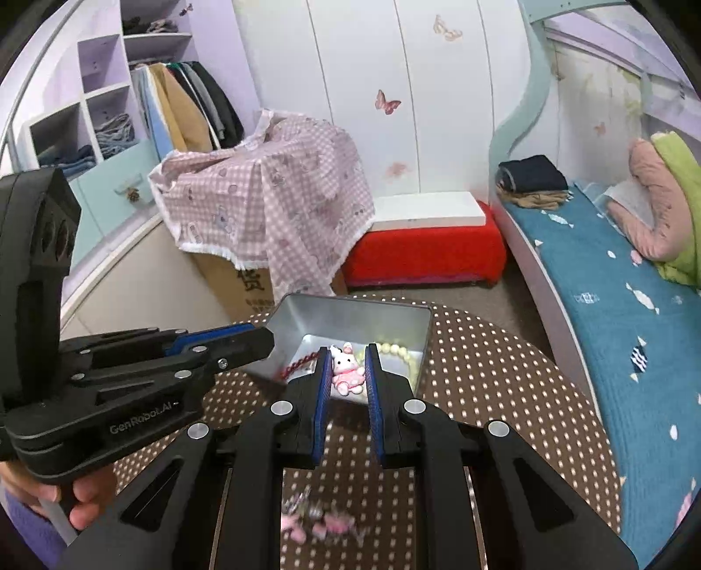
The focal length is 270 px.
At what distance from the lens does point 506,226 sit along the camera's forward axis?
1.054 metres

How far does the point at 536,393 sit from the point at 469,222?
103.3 cm

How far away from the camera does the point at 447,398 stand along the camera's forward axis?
21.7 cm

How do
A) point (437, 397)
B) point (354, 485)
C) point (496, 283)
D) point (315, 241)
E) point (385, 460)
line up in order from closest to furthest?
1. point (385, 460)
2. point (354, 485)
3. point (437, 397)
4. point (315, 241)
5. point (496, 283)

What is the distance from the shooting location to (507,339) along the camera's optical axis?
24.6 centimetres

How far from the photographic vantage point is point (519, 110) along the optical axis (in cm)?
88.1

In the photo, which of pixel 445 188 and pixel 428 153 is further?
pixel 445 188

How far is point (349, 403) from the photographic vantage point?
17.0 cm

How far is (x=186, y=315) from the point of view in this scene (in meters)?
0.893

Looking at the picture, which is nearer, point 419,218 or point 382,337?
point 382,337

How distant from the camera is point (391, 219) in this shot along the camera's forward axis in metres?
1.160

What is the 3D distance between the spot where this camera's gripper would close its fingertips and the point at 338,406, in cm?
6.9

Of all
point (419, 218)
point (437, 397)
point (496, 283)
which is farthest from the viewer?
point (496, 283)

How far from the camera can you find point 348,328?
0.889ft

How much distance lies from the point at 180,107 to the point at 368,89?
849mm

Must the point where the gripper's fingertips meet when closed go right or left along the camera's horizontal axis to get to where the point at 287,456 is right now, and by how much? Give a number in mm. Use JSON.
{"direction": "left", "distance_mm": 17}

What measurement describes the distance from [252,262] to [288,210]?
0.184 meters

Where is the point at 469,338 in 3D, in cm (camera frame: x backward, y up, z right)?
(-25.9, -4.8, 12.9)

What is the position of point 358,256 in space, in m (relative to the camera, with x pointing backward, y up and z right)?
(-1.236, 0.163, 0.058)

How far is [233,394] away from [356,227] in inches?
38.21

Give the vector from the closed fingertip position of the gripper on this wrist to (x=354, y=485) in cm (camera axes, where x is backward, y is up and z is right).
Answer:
(-4.7, -11.7, 0.6)

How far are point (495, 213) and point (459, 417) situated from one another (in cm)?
129.8

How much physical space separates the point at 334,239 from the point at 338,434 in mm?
871

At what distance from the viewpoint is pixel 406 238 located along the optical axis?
1.137m

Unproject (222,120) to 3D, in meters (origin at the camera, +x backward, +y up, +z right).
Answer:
(-0.991, 0.805, -0.578)

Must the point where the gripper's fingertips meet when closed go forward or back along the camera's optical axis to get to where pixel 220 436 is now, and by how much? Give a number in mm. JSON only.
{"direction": "back", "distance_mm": 62}

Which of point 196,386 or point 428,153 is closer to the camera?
point 196,386
